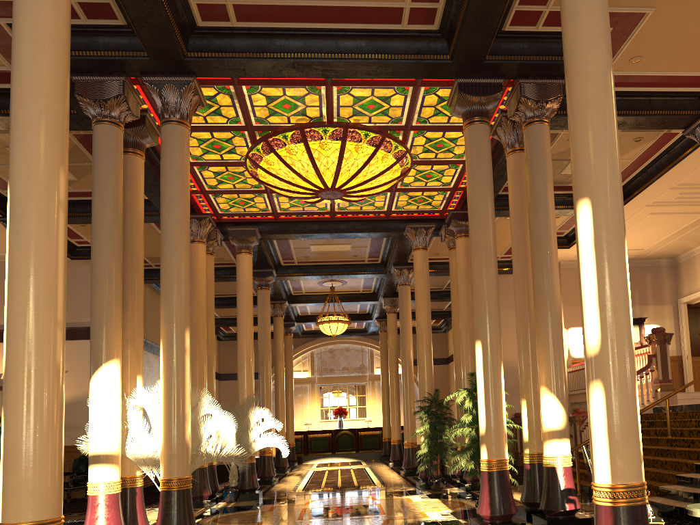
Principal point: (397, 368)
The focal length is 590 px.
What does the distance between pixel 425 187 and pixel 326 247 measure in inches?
174

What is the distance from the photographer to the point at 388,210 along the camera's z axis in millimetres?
13112

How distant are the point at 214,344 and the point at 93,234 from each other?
575 centimetres

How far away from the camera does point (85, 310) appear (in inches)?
603

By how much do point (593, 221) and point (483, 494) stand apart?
4166 mm

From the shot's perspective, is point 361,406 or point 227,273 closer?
point 227,273

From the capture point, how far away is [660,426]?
1178cm

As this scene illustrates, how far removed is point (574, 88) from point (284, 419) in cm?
1706

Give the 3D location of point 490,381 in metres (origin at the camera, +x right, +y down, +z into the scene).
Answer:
(1.19, 0.17, 7.54)

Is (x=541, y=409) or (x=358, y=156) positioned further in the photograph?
(x=358, y=156)

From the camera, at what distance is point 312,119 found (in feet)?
30.2

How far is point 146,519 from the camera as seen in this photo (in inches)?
312

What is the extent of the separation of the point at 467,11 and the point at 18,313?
5.50 meters

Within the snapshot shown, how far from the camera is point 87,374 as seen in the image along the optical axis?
15146mm

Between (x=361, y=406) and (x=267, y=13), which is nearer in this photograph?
(x=267, y=13)

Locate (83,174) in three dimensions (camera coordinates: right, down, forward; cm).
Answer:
(-570, -350, 1073)

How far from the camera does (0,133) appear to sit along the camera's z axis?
912cm

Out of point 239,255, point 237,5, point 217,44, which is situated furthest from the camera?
point 239,255

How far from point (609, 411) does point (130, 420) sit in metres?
5.99

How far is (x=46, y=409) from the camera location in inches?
150

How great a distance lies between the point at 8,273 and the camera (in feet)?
12.6

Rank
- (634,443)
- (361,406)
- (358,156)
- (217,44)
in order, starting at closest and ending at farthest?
(634,443), (217,44), (358,156), (361,406)

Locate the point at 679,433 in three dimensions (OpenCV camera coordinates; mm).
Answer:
(5067, 1166, 10606)
